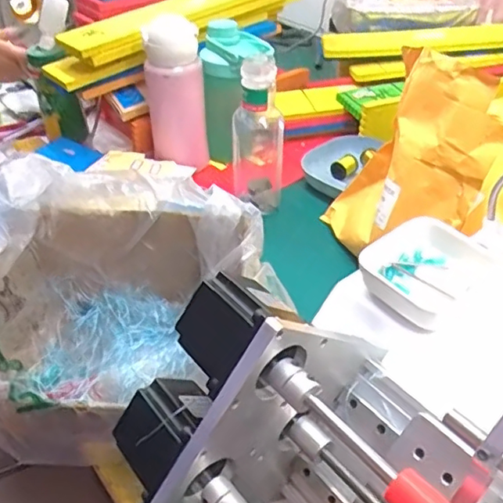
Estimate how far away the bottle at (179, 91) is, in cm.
80.8
